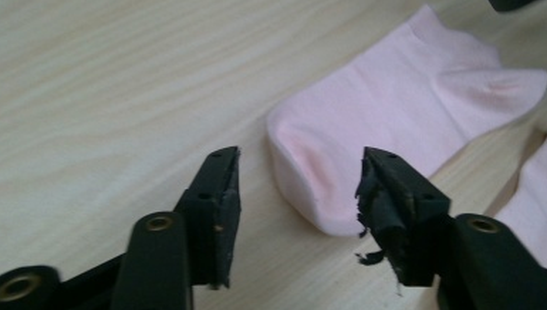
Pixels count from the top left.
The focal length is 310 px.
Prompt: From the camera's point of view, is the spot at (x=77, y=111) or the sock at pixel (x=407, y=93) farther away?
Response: The sock at pixel (x=407, y=93)

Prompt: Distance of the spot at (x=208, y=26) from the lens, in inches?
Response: Around 7.3 in

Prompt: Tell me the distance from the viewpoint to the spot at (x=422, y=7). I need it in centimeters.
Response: Around 21.6 cm

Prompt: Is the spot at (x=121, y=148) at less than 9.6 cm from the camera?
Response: No

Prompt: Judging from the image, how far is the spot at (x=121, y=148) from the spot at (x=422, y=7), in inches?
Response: Around 8.5 in

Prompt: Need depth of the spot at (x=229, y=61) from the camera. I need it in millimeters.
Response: Around 178 mm

